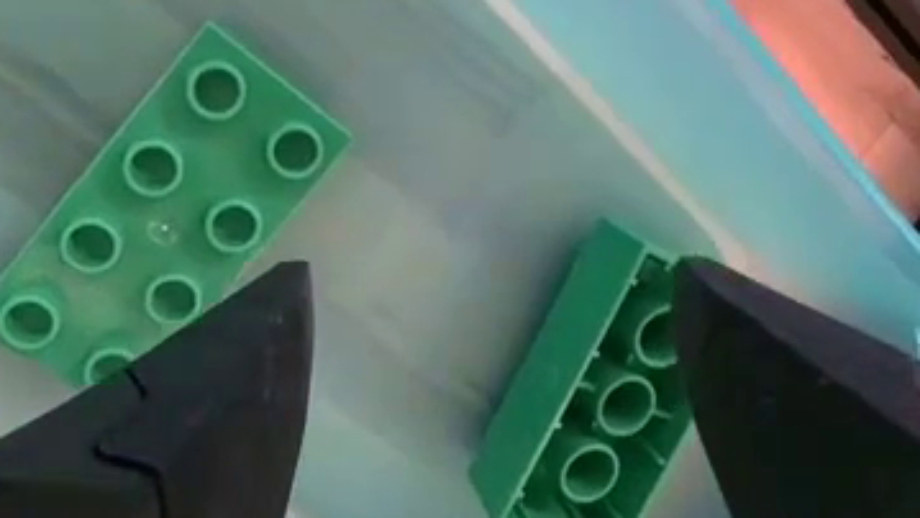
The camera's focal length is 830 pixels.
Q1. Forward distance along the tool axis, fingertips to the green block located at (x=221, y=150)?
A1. approx. 0.037 metres

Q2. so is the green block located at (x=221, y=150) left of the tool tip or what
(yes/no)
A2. yes

